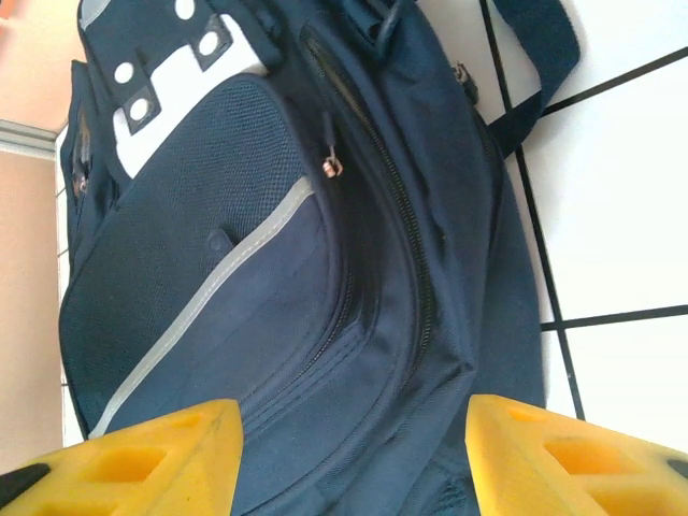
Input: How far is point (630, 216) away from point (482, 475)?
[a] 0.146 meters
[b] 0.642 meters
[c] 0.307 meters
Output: a
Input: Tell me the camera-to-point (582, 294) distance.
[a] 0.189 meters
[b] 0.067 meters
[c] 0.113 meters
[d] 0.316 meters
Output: a
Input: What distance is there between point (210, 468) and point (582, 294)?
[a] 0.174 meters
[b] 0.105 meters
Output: a
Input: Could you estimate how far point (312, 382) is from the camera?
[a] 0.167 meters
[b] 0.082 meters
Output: a
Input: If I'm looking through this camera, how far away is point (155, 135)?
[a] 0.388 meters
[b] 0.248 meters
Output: b
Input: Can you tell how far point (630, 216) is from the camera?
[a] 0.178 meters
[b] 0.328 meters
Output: a
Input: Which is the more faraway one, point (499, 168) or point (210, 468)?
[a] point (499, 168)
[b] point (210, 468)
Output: a
